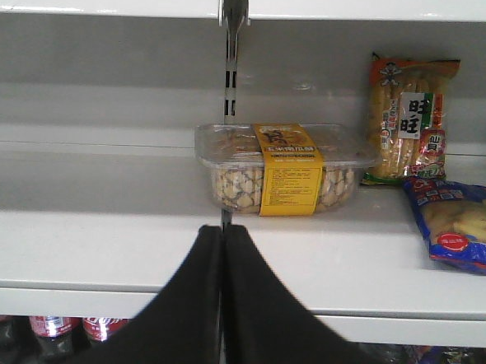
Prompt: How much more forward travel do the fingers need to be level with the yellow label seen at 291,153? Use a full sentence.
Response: The approach-axis offset between the TCP and the yellow label seen at 291,153 is 0.38 m.

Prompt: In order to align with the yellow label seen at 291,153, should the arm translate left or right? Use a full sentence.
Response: Relative to the end effector, the yellow label seen at 291,153 falls on the right.

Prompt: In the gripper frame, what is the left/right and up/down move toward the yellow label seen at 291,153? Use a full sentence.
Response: To line the gripper up with the yellow label seen at 291,153 in its own frame, it should move 0.09 m right and 0.11 m down.

